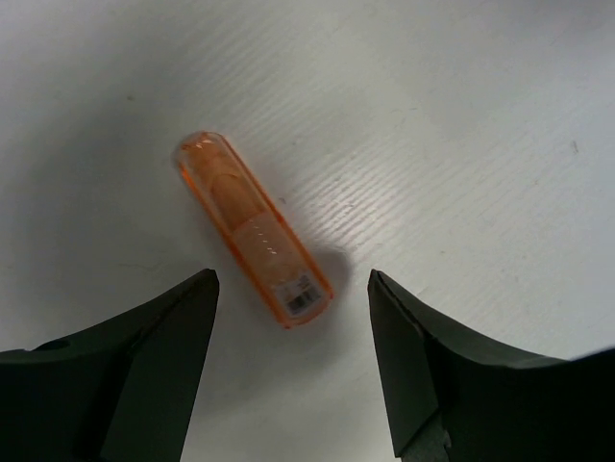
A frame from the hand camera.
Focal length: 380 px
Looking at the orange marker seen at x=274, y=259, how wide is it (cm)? It's about 2.4 cm across.
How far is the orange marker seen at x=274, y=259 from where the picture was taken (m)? Depth: 0.146 m.
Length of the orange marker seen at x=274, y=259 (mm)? It measures roughly 85 mm.
